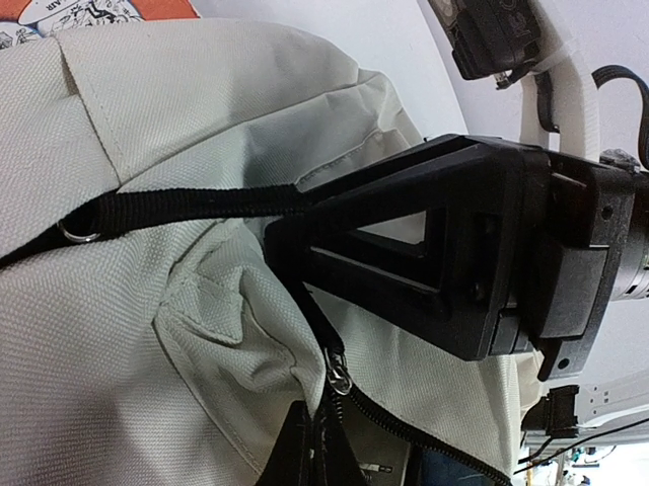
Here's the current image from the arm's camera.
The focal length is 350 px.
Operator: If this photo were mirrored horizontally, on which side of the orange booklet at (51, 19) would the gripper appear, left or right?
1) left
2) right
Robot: 1)
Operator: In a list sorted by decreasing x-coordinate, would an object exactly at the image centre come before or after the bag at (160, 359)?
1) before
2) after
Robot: 1)
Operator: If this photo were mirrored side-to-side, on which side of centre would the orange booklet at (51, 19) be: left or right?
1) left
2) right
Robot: 2)
